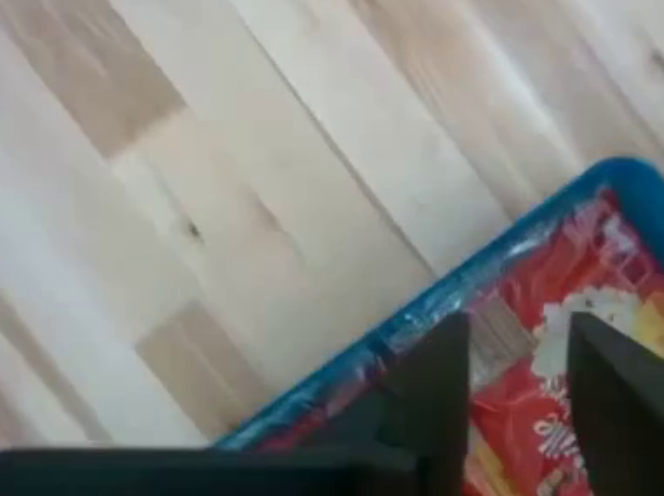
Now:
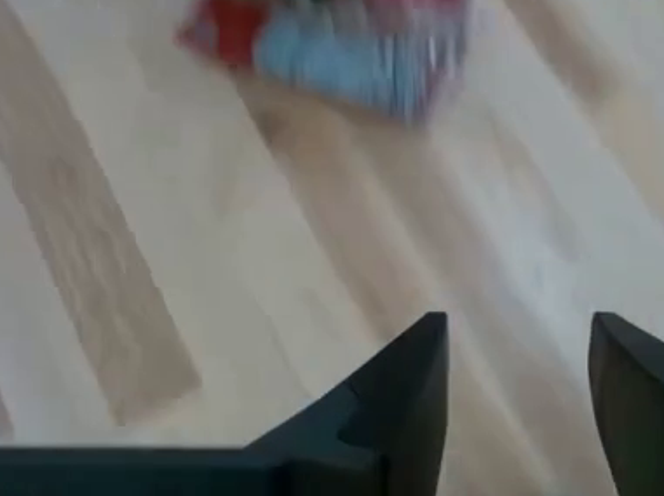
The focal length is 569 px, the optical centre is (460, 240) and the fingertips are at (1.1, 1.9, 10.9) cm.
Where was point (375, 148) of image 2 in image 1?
out of view
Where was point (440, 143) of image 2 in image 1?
out of view
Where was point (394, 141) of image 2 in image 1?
out of view
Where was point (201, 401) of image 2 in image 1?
[188, 120]
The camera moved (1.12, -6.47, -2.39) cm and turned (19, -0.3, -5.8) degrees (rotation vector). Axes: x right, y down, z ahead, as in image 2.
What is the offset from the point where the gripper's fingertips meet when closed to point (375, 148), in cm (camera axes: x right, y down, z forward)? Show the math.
Same point in image 1: out of view, so can't triangulate
Depth by eye ≈ 34.5 cm
Right of the camera = (x - centre x) · depth / focal length = (375 - 460) · 34.5 / 569 = -5.2 cm
Down from the camera = (y - centre y) · depth / focal length = (148 - 240) · 34.5 / 569 = -5.6 cm
Offset = (right, down, depth) - fingertips = (-5.2, -5.6, 34.5) - (1.1, 1.9, 10.9) = (-6.3, -7.5, 23.6) cm
Between the fingers? no
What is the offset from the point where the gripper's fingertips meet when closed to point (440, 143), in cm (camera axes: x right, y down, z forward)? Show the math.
Same point in image 1: out of view, so can't triangulate
Depth by eye ≈ 34.7 cm
Right of the camera = (x - centre x) · depth / focal length = (440 - 460) · 34.7 / 569 = -1.2 cm
Down from the camera = (y - centre y) · depth / focal length = (143 - 240) · 34.7 / 569 = -5.9 cm
Offset = (right, down, depth) - fingertips = (-1.2, -5.9, 34.7) - (1.1, 1.9, 10.9) = (-2.3, -7.8, 23.8) cm
Between the fingers? no
